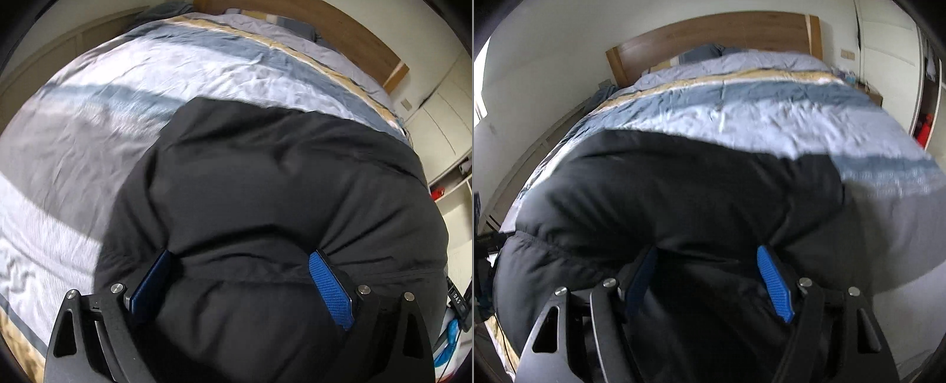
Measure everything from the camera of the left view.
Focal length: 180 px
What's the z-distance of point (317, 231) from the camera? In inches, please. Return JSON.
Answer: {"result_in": 4}
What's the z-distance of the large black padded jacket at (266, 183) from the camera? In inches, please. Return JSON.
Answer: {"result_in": 4}
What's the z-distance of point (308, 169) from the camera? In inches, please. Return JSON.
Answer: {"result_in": 4}
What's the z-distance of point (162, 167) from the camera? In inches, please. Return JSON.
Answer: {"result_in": 5}
